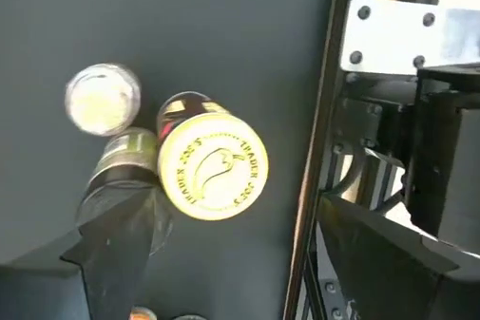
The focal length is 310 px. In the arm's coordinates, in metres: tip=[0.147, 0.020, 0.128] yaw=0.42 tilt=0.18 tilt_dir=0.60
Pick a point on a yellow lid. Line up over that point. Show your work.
Yellow lid: at (213, 163)
Spot straight below the gripper: (224, 171)
Gap right in the picture ≈ -0.005 m
Gap up in the picture ≈ 0.003 m
Picture right, in the arm's axes = (cos(yaw), sin(yaw)) = (cos(0.42), sin(0.42)) = (0.913, 0.408)
Picture up, in the arm's axes = (-sin(yaw), cos(yaw)) = (-0.408, 0.913)
Move = gap right * picture right + gap up * picture up = -0.005 * (0.913, 0.408) + 0.003 * (-0.408, 0.913) = (-0.006, 0.001) m
Target = tip + move = (0.147, 0.020) + (-0.006, 0.001) = (0.141, 0.021) m
Distance to move = sqrt((-0.006)^2 + 0.001^2) = 0.006 m
Already lined up (within 0.02 m)? 0.006 < 0.02, so yes
